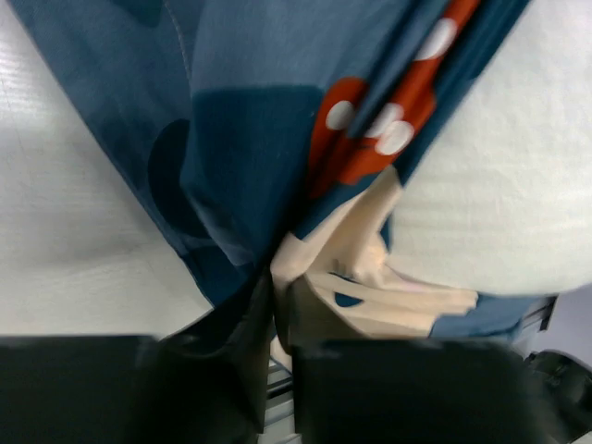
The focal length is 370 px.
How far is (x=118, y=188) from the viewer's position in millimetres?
188

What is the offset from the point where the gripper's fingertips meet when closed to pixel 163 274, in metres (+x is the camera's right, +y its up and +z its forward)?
(-0.073, -0.011, 0.066)

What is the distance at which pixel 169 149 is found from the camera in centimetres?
18.4

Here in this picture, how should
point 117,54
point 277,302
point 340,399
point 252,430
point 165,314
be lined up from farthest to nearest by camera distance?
point 165,314
point 117,54
point 277,302
point 252,430
point 340,399

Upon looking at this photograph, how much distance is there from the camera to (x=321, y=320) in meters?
0.086

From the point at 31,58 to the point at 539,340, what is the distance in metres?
0.861

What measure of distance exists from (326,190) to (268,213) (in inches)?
0.89

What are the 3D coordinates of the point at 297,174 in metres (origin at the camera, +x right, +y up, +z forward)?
(0.001, 0.018, 0.125)

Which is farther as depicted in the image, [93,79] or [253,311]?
[93,79]

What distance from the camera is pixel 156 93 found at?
0.173m

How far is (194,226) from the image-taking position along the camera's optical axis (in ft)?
0.638

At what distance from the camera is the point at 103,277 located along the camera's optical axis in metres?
0.195

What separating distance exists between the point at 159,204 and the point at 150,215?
1.2cm

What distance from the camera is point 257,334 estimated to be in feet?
0.293

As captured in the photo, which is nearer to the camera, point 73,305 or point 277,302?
point 277,302

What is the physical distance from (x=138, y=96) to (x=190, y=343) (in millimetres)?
143

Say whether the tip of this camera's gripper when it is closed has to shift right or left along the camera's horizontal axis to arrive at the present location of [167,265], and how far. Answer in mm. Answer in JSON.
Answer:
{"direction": "left", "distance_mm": 70}

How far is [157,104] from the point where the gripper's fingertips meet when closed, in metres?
0.101

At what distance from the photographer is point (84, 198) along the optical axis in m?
0.180

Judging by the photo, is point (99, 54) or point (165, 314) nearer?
point (99, 54)

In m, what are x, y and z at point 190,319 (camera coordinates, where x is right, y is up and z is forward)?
(-0.067, -0.060, 0.234)

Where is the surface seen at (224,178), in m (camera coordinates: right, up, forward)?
(-0.023, 0.016, 0.121)

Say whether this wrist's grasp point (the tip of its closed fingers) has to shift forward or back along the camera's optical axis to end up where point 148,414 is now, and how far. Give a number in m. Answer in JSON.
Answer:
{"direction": "back", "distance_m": 0.116}

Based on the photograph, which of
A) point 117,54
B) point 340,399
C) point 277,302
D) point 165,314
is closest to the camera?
point 340,399

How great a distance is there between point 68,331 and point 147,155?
4.06 inches

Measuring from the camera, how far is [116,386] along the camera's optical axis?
0.031 m

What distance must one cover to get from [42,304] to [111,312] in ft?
0.111
